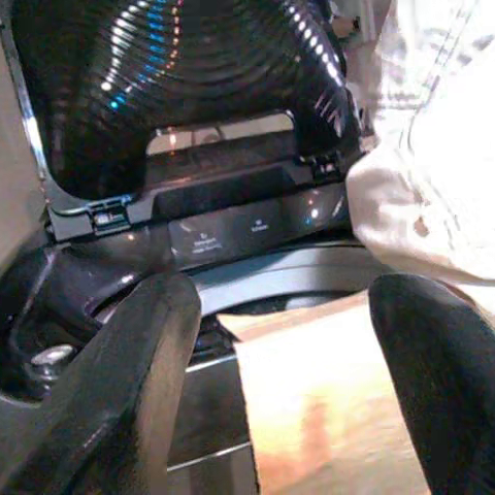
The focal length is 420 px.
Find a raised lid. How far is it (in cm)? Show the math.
Pixel: (178, 84)
Endpoints: (32, 105), (331, 40)
Apparent span = √((331 - 32)² + (105 - 40)²) = 306 px
Physical span ≈ 38.5 cm
Distance = focal length × physical span / apparent span = 420 × 38.5 / 306 = 52.8 cm
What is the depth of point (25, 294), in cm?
38.9
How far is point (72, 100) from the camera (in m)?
0.48
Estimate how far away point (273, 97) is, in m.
0.56
